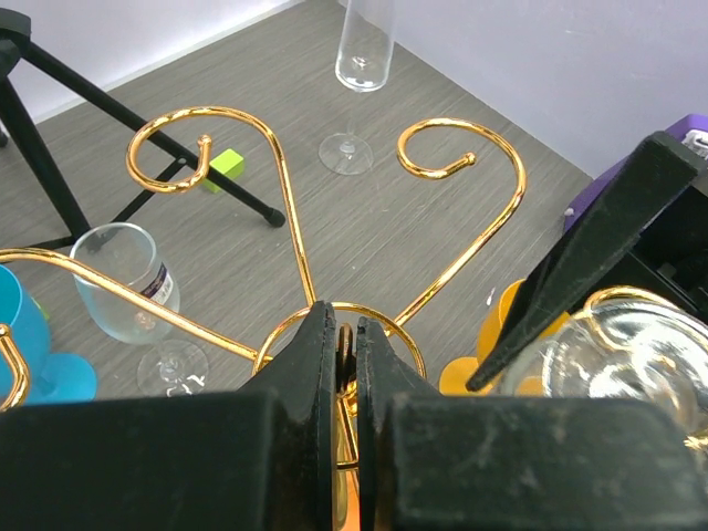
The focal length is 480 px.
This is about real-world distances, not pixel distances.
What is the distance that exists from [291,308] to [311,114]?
0.993ft

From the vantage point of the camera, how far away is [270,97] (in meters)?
0.680

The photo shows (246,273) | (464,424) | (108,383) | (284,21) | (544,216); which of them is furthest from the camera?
(284,21)

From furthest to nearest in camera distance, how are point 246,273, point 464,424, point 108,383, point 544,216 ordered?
point 544,216
point 246,273
point 108,383
point 464,424

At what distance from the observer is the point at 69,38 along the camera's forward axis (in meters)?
0.585

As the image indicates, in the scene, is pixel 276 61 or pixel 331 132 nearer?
pixel 331 132

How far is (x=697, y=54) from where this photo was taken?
0.564 m

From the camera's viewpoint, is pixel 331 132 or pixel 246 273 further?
pixel 331 132

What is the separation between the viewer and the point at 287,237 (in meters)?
0.564

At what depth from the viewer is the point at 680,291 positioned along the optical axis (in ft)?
0.635

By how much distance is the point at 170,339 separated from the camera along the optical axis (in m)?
0.482

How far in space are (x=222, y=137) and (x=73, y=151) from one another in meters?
0.178

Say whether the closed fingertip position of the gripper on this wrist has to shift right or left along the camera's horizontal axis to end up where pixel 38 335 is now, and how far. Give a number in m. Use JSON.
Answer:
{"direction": "left", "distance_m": 0.221}

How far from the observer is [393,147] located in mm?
665

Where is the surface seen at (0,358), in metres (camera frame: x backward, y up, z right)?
(-0.311, -0.061, -0.230)

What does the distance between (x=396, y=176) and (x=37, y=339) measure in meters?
0.446

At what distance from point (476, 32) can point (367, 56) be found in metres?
0.314

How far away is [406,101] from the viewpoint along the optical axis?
71.9 centimetres

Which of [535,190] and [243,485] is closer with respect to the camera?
[243,485]

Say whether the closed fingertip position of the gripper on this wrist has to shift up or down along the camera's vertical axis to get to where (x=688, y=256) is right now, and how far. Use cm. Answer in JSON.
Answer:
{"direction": "up", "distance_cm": 2.3}

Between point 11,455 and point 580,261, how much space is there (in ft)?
0.624

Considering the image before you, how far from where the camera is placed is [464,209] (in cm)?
62.6

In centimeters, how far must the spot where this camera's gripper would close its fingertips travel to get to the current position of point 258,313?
37.6

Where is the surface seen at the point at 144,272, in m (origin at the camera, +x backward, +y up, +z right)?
(-0.285, -0.004, -0.124)

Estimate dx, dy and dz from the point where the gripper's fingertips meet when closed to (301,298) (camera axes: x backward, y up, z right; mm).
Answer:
(-378, -17, -57)

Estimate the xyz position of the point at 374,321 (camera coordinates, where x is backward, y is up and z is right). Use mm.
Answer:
(-132, -15, 6)

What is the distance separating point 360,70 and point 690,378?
466 mm
